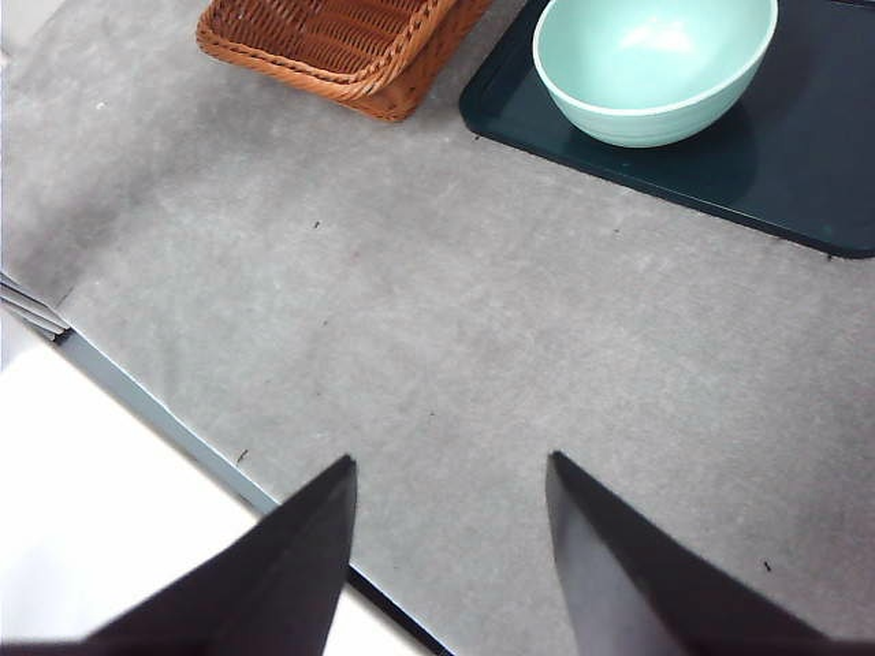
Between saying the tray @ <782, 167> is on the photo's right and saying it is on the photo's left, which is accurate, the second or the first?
the first
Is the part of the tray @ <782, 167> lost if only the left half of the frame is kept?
yes
